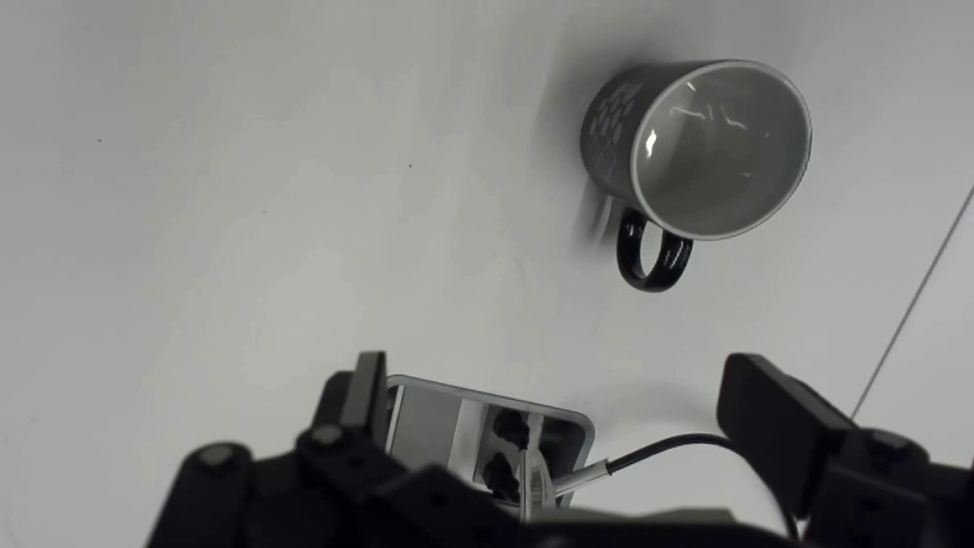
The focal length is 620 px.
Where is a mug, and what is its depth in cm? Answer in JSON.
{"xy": [695, 124], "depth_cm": 37.5}
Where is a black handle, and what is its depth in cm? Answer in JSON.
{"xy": [674, 257], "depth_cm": 33.2}
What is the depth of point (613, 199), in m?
0.395
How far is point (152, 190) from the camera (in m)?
0.390
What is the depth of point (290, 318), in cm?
42.0
